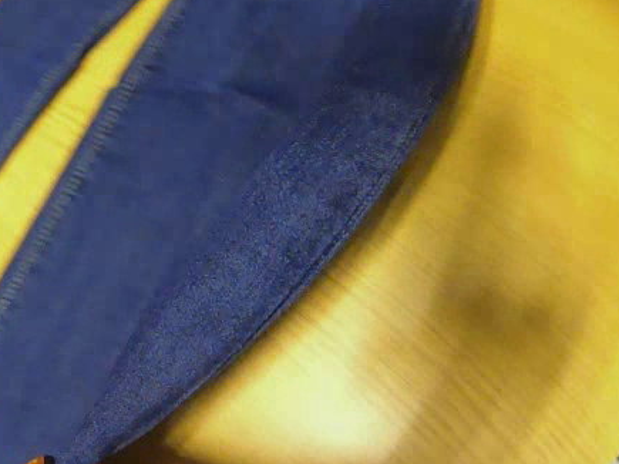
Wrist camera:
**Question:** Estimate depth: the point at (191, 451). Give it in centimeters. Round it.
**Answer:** Approximately 16 centimeters

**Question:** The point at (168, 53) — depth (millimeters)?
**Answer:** Approximately 247 millimeters

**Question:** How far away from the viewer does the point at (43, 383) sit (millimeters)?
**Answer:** Approximately 183 millimeters

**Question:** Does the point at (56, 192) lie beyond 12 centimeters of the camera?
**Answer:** Yes

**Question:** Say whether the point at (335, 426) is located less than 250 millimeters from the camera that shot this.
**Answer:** Yes

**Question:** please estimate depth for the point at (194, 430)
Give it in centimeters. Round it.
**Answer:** Approximately 16 centimeters

